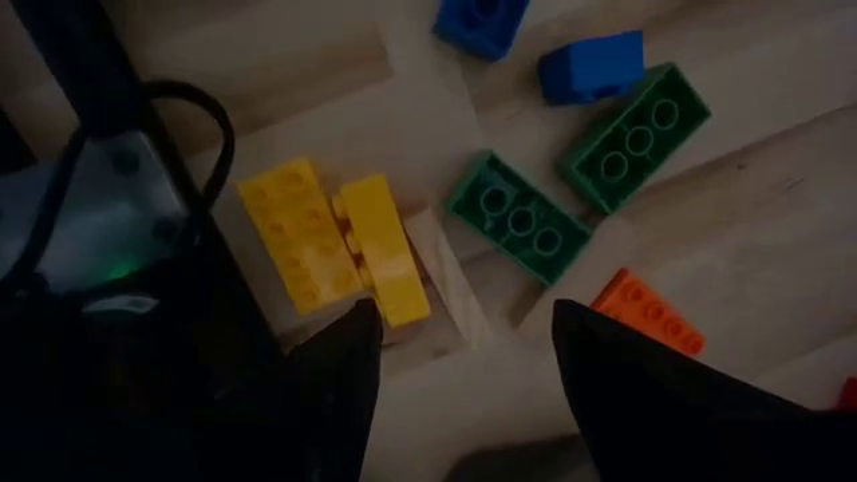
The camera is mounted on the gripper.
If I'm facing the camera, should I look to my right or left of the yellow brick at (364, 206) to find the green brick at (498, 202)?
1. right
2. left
2. left
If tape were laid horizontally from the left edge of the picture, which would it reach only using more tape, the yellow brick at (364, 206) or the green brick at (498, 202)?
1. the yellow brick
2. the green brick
2. the green brick
